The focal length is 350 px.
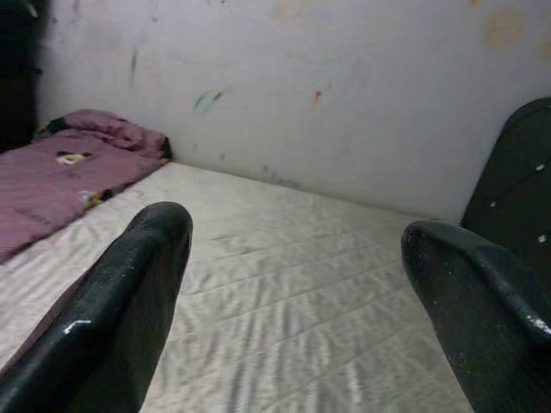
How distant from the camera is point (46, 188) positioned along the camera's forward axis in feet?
3.290

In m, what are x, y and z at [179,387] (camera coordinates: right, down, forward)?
(-0.155, 0.287, 0.554)

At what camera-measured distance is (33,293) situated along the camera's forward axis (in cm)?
67.2

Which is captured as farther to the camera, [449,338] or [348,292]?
[348,292]

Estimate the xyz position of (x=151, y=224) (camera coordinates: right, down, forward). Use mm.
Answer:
(-30, 4, 83)

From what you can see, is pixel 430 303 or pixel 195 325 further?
pixel 195 325

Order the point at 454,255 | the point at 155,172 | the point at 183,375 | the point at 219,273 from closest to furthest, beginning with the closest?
the point at 454,255, the point at 183,375, the point at 219,273, the point at 155,172

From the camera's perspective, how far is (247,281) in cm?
83.5

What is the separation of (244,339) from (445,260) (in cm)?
64.5

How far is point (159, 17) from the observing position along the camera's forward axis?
1.306 metres

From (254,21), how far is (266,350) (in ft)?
3.733

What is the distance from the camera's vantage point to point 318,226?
1.195m

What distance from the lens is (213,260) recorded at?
0.885 metres

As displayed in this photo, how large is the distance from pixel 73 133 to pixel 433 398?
146.1 centimetres

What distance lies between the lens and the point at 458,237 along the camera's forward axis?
0.269 feet

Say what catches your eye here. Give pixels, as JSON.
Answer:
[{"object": "pale wall", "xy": [301, 87]}]

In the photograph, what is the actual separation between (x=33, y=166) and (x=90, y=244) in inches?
18.38

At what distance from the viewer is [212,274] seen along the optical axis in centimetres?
83.3
